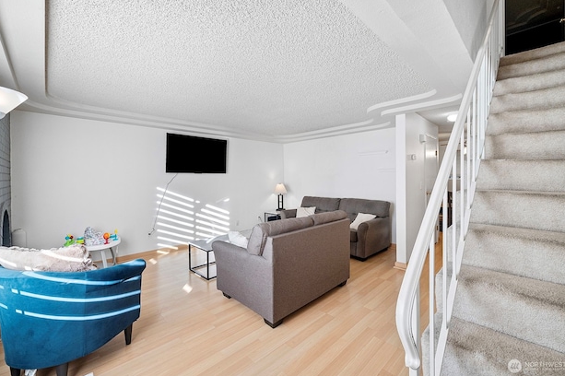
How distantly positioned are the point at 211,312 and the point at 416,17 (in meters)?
2.89

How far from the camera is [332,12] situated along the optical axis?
1483 millimetres

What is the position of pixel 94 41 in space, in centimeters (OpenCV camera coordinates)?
(-135, -105, 176)

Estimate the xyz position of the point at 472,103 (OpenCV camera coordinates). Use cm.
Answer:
(128, -57, 167)

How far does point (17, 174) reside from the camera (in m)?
3.22

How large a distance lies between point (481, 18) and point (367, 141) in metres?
2.87

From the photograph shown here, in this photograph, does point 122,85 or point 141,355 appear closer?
point 141,355

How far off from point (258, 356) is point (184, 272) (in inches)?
81.6

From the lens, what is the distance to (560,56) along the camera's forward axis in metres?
2.15

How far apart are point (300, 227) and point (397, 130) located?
2.30m

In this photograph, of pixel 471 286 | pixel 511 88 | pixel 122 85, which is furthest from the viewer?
pixel 122 85

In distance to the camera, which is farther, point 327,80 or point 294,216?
point 294,216

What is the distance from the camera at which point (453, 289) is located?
1.25 metres

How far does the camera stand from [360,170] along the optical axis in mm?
5077

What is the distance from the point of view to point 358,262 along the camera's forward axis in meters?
3.94

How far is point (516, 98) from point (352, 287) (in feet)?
8.03

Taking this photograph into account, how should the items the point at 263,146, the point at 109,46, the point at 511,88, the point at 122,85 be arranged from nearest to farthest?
1. the point at 109,46
2. the point at 511,88
3. the point at 122,85
4. the point at 263,146

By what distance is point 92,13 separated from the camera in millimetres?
1456

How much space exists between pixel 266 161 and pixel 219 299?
13.0 feet

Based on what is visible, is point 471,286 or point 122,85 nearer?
point 471,286

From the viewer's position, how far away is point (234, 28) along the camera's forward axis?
162cm

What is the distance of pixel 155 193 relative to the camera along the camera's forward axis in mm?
4398

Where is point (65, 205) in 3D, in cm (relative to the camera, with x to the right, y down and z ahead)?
(-316, 25, 359)
